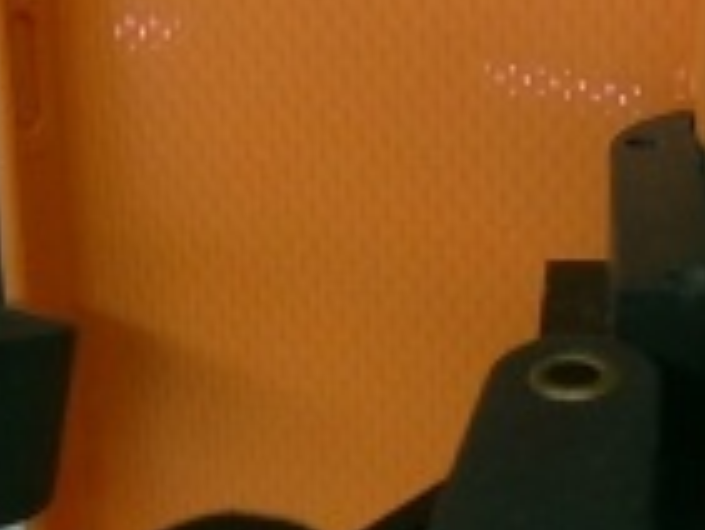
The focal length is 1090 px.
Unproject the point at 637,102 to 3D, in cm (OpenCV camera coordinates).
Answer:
(2.5, -1.4, 9.3)

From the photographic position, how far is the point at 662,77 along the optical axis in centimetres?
9.2

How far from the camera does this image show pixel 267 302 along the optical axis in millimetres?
110

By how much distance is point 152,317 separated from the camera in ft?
0.378

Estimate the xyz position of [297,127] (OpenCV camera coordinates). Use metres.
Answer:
(-0.005, -0.013, 0.105)

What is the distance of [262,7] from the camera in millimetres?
103

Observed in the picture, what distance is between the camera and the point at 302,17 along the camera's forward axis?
10.2cm

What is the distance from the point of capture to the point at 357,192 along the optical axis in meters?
0.104

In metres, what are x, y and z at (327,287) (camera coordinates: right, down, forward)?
(-0.002, 0.002, 0.108)

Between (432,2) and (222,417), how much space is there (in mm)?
46

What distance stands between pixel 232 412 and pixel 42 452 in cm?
2.0

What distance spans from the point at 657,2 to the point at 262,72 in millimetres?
37

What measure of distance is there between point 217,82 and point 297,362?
0.028 metres

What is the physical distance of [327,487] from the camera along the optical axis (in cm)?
11.4

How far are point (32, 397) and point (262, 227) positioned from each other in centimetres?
2.9

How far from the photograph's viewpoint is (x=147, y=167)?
0.111 meters

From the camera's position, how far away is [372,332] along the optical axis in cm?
10.7
